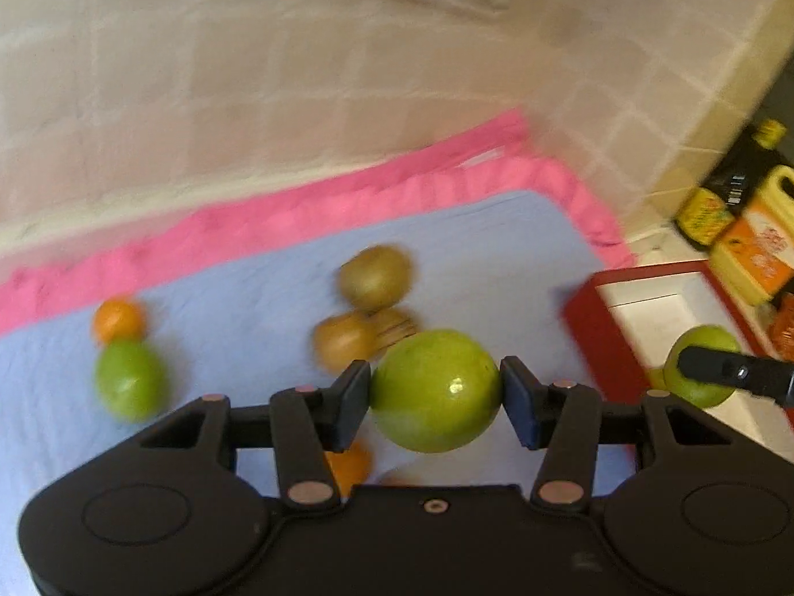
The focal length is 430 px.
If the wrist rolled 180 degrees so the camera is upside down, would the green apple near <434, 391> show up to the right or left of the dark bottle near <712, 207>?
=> right
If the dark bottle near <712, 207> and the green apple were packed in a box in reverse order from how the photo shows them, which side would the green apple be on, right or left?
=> right
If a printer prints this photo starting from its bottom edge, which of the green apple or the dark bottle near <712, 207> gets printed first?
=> the green apple
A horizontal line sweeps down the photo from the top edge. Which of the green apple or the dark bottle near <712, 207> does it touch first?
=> the dark bottle
